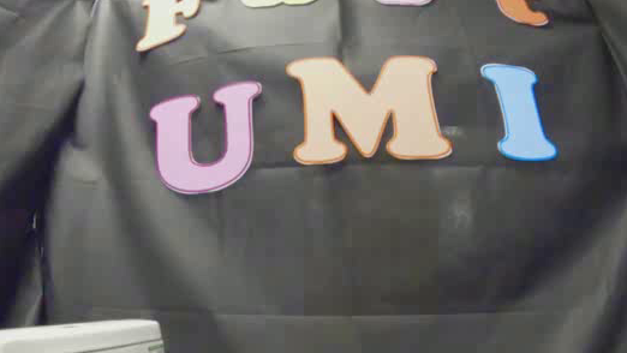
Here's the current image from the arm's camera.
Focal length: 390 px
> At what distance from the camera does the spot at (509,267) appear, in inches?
~31.7 inches
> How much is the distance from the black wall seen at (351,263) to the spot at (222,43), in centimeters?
~76.6 centimeters
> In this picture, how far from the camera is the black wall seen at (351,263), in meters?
~0.844 meters
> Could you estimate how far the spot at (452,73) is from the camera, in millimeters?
~951 millimeters
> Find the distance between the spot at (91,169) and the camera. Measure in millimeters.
~998 millimeters
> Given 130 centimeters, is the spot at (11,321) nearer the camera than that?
yes
